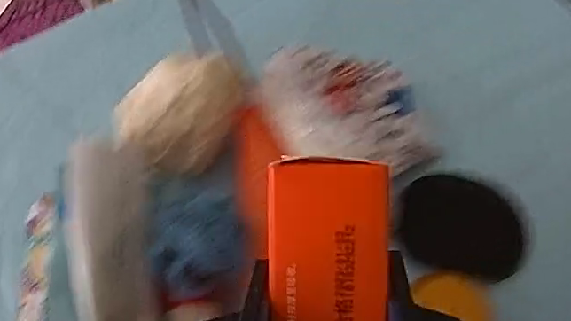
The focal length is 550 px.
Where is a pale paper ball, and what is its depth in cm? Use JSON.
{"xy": [177, 113], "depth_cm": 20.7}
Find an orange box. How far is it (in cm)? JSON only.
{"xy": [330, 209], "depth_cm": 10.8}
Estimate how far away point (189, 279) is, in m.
0.180
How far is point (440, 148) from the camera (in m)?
0.252
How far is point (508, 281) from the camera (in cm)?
21.7
